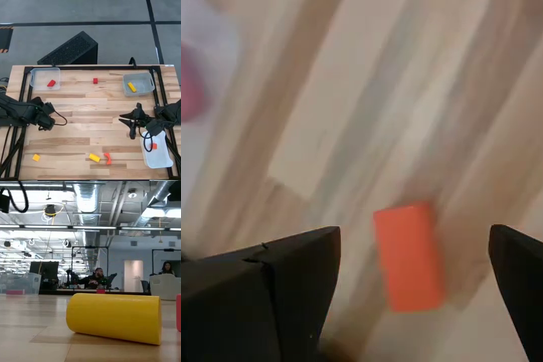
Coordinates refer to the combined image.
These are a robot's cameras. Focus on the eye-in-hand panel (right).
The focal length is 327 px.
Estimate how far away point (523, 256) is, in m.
0.083
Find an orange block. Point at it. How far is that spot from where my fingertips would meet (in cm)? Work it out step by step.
Where the fingertips would meet: pixel (414, 241), depth ≈ 11.0 cm
Orange block: pixel (408, 255), depth ≈ 19.6 cm
Forward = object depth - fingertip depth = 19.6 - 11.0 = 8.6 cm
Right of the fingertips ≈ 0.4 cm
Down from the fingertips ≈ 2.4 cm
Straight-line distance = √(forward² + right² + down²) = √(8.6² + 0.4² + 2.4²) = 8.9 cm
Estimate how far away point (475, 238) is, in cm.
21.1
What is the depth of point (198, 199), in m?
0.276
